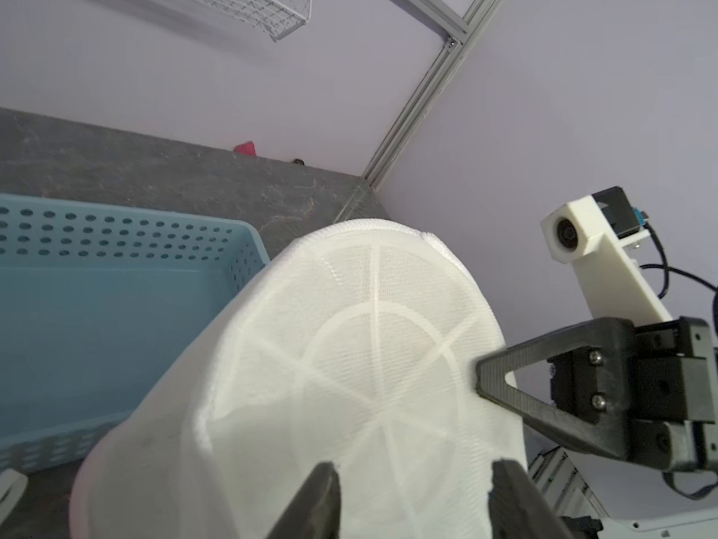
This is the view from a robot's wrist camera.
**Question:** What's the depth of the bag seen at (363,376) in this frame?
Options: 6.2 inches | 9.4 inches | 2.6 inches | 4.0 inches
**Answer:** 6.2 inches

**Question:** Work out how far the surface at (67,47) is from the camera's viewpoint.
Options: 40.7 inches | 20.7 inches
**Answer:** 20.7 inches

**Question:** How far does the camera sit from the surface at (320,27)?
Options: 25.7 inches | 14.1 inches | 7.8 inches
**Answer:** 25.7 inches

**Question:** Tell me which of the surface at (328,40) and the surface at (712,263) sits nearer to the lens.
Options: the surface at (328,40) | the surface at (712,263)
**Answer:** the surface at (712,263)

